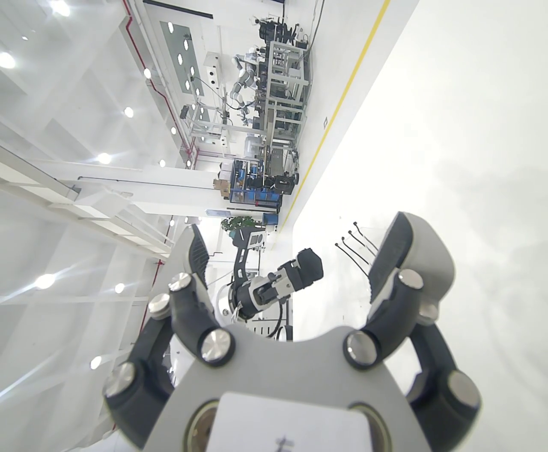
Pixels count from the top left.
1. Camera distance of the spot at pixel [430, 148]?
22.0 cm, roughly.
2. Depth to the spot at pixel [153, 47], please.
About 492.5 cm.
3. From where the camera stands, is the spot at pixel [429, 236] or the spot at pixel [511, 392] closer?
Pretty sure it's the spot at pixel [429, 236].
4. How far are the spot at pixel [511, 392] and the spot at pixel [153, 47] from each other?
About 745.5 cm, straight-line.
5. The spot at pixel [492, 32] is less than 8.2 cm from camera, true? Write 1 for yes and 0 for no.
0
